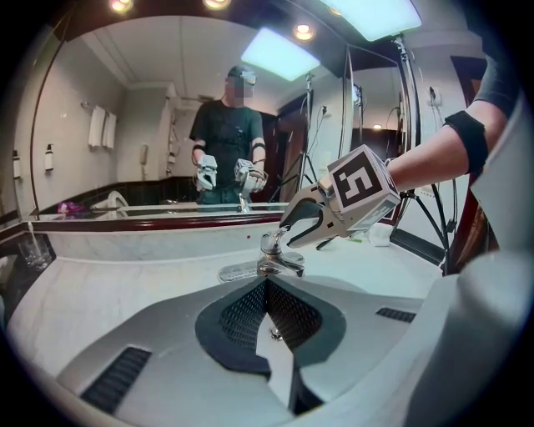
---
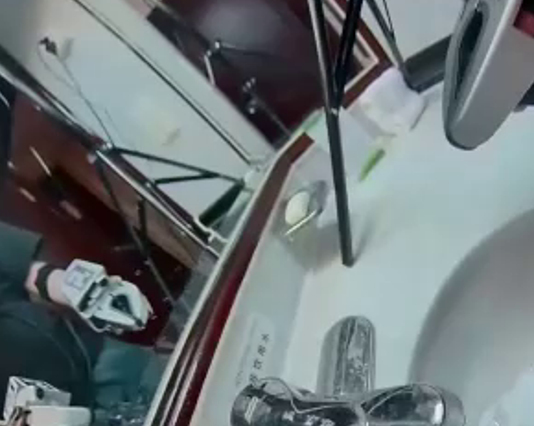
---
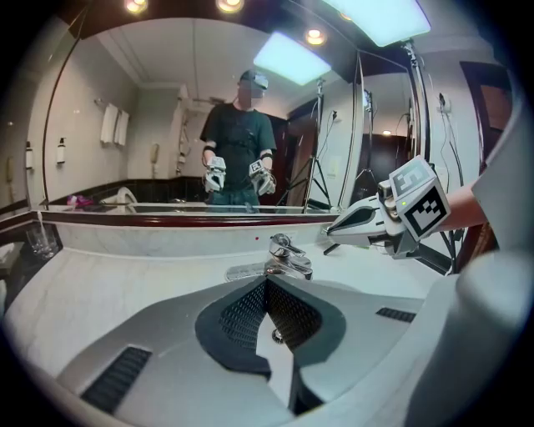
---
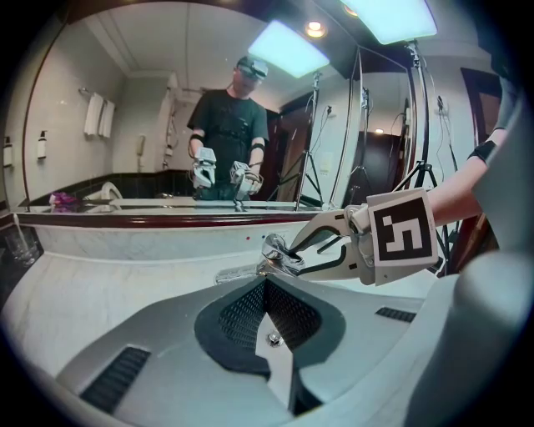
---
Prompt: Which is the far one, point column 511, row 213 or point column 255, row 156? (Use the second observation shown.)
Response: Point column 255, row 156.

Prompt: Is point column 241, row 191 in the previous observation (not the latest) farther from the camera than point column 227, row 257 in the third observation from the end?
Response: Yes.

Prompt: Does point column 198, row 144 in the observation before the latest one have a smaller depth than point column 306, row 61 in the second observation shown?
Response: No.

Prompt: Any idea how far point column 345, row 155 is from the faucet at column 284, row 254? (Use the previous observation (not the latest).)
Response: 94.7cm.

